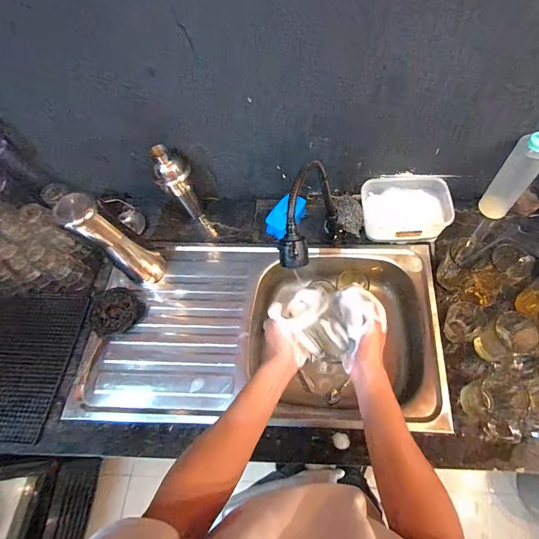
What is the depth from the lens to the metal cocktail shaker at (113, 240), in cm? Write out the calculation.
Edges: (59, 198), (163, 278)
True span across the view ≈ 27.0 cm
Span in the image = √((163 - 59)² + (278 - 198)²) = 131 px
Focal length ≈ 320 px
Distance from the camera = focal length × true span / span in the image = 320 × 27.0 / 131 = 66.0 cm
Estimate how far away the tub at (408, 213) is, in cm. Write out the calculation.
Edges: (362, 209), (454, 209)
True span across the view ≈ 21.8 cm
Span in the image = 454 - 362 = 92 px
Distance from the camera = focal length × true span / span in the image = 320 × 21.8 / 92 = 75.8 cm
